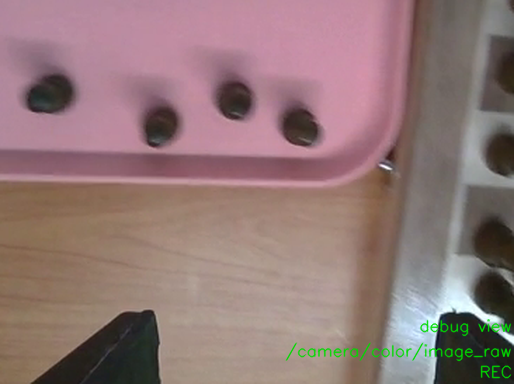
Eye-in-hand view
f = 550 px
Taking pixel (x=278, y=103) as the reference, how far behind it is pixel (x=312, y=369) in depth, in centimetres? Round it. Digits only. 4
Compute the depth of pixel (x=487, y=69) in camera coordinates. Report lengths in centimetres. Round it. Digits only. 21
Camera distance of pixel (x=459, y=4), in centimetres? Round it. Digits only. 20
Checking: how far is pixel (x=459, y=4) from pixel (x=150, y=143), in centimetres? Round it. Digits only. 13
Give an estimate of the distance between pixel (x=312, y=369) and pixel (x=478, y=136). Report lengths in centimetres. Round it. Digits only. 13
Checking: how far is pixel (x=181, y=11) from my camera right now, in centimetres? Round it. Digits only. 22
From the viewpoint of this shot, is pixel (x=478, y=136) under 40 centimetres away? yes
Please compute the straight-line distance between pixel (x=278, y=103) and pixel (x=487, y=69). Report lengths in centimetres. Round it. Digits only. 9
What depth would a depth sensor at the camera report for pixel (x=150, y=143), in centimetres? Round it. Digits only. 20
